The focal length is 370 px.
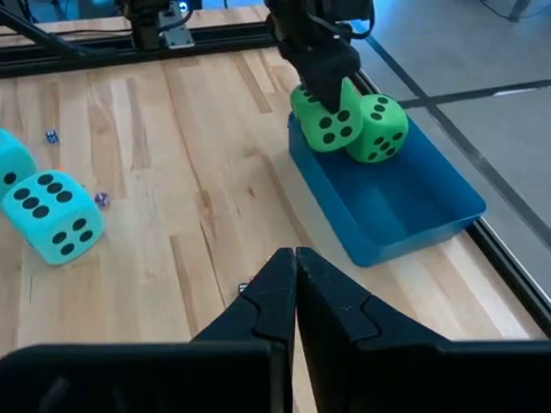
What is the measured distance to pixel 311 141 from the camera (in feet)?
1.668

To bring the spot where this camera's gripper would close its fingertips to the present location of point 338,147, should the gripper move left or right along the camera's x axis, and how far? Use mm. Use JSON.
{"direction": "right", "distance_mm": 78}

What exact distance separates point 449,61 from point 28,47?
2497 millimetres

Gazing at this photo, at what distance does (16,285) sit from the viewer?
429 mm

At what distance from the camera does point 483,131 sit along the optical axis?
6.773 feet

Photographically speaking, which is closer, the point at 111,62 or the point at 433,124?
the point at 111,62

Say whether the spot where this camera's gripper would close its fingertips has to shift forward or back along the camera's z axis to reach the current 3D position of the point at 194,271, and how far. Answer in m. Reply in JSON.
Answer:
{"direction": "forward", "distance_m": 0.355}

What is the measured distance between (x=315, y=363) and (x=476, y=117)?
240.1 cm

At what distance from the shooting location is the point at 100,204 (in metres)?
0.506

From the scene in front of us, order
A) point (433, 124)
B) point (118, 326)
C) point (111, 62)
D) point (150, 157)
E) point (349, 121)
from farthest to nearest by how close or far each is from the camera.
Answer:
point (433, 124) → point (111, 62) → point (150, 157) → point (349, 121) → point (118, 326)

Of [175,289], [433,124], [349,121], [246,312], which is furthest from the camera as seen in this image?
[433,124]

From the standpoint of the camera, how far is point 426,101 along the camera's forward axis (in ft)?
7.152

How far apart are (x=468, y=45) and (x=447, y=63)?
341mm

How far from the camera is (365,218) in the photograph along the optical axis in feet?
1.765

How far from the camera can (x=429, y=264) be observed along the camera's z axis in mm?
503

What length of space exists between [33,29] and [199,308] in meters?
0.554

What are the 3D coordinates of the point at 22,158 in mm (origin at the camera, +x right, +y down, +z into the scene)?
(-328, -62, 471)

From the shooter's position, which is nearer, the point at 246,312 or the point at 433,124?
the point at 246,312

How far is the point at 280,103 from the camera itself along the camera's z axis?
68.2cm

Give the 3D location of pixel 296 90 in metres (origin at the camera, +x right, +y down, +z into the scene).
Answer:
(0.027, -0.152, 0.487)

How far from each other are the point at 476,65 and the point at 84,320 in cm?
276.4

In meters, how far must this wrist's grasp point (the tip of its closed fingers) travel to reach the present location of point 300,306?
0.019

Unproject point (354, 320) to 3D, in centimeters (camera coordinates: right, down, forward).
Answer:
(1.4, 2.0, 6.5)

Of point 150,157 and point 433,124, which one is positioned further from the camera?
point 433,124

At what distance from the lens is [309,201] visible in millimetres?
551

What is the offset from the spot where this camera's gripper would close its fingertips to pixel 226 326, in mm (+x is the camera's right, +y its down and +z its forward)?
(-16, 2, -47)

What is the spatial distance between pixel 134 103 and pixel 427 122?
1806 millimetres
